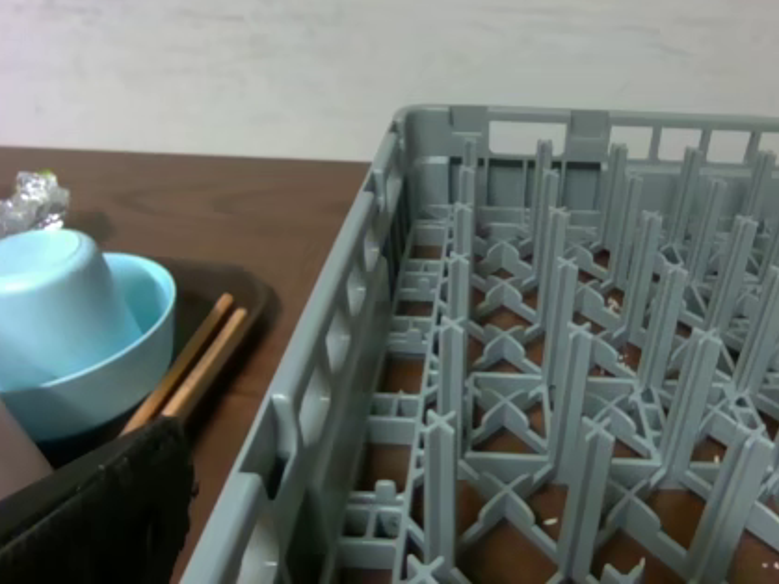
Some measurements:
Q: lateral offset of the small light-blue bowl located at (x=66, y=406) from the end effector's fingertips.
19.3 centimeters to the left

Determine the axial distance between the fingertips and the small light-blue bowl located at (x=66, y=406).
15.0 centimeters

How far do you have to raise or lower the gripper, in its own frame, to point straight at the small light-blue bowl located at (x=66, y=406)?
11.3 centimeters down

